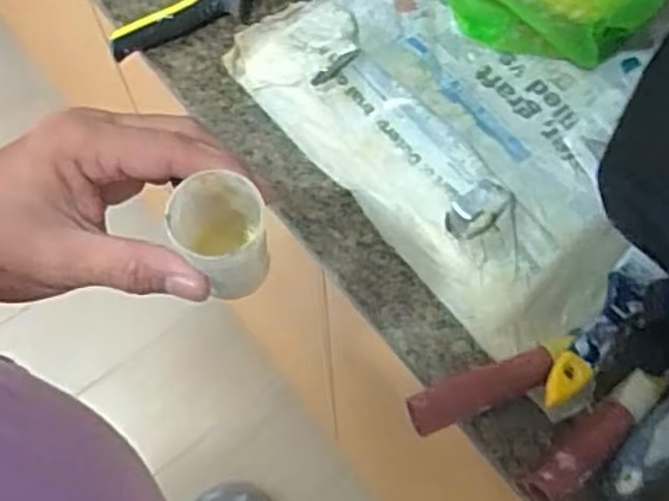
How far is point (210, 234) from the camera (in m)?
0.329
